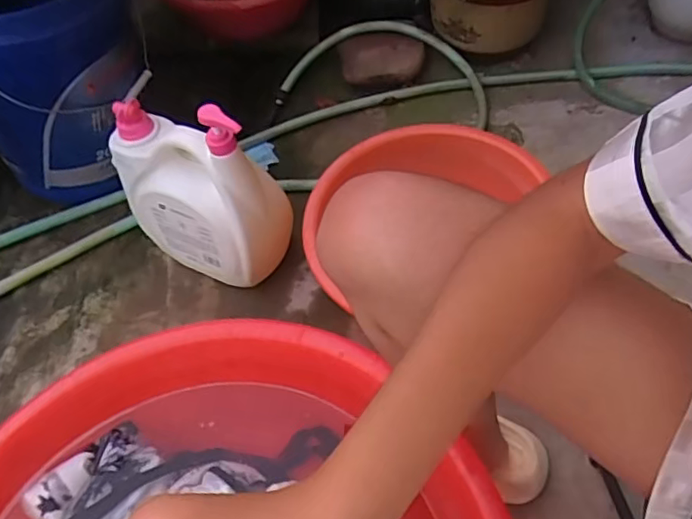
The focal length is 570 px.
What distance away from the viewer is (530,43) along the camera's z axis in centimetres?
109.7

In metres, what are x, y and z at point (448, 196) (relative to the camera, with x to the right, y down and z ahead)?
(0.067, -0.041, 0.368)

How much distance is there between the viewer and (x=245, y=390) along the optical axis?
714 millimetres

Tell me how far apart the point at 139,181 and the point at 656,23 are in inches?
39.41

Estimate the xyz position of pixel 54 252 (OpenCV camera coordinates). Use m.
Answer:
(-0.496, -0.014, 1.012)

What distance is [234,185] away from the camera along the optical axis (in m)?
0.762

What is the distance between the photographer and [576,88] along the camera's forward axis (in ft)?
3.395

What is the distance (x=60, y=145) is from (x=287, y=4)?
0.474 m

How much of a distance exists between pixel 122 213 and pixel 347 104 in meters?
0.449

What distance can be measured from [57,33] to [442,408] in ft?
2.693

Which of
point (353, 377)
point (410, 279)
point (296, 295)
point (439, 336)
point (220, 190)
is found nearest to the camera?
point (439, 336)

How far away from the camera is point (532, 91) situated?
1055 millimetres

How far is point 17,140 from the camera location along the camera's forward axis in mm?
933

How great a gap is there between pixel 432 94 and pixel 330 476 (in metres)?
0.954

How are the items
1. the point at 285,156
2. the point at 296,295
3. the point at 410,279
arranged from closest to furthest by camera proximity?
the point at 410,279
the point at 296,295
the point at 285,156

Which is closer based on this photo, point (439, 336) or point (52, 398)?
point (439, 336)

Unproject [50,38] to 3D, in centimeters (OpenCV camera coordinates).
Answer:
(-41.9, -31.5, 82.7)

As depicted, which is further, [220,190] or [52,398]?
[220,190]

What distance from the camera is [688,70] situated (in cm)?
105.5

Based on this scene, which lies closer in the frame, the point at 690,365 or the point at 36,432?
the point at 690,365

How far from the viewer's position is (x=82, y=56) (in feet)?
2.927

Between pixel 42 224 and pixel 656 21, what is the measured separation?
46.90 inches

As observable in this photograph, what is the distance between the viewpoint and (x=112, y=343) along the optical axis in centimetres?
89.4
